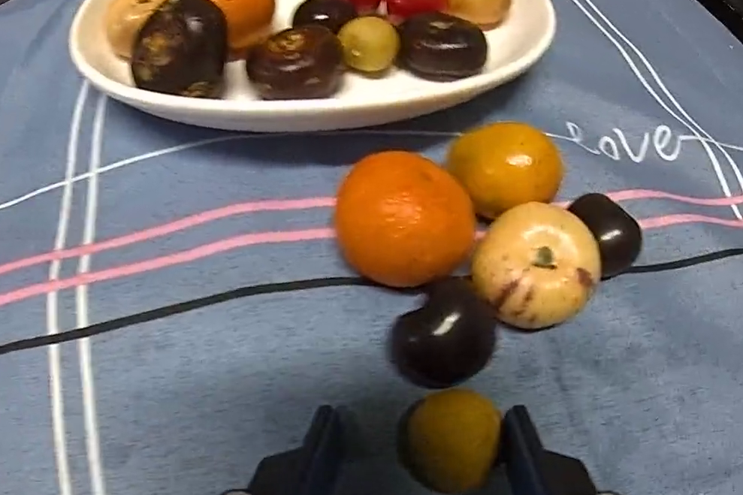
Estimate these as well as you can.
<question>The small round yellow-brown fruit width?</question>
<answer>approx. 2.7 centimetres</answer>
